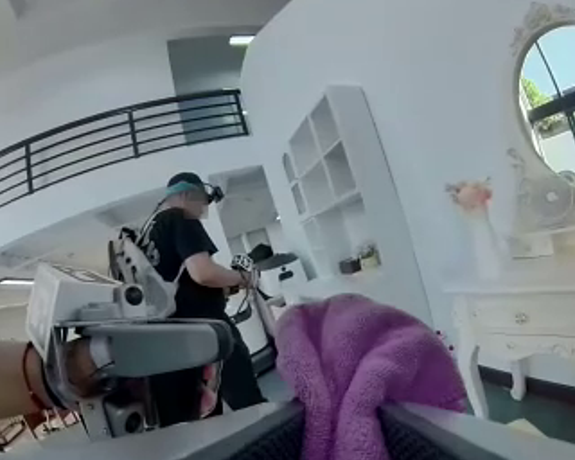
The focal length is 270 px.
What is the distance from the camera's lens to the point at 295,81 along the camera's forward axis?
2339 millimetres

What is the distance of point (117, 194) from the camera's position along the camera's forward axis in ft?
10.846

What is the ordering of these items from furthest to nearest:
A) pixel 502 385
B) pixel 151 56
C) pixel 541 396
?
pixel 151 56 > pixel 502 385 > pixel 541 396

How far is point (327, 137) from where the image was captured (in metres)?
1.700

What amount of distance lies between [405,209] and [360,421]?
157.3cm

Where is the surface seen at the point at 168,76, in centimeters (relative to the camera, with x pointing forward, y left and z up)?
(384.3, 183.5, 230.4)

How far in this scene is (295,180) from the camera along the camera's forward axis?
2232mm

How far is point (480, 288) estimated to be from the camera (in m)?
0.663

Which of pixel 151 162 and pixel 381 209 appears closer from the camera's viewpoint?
pixel 381 209

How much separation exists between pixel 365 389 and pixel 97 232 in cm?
457.9

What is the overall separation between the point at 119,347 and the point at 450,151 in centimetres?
136.9

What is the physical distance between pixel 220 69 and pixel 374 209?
3949 mm

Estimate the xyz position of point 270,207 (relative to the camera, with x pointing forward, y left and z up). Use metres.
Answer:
(4.381, 0.273, 0.358)

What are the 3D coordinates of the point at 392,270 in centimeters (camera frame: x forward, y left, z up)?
(143.8, -59.2, -22.4)

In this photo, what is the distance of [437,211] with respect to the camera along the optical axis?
127.6 centimetres

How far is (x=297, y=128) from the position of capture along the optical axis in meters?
2.001

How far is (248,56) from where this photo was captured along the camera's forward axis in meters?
3.350

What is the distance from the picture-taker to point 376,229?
145.9cm

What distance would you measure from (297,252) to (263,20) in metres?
3.763

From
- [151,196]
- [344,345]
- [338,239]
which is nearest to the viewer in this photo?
[344,345]

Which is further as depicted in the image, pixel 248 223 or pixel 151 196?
pixel 248 223

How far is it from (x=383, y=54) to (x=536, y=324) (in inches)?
59.89
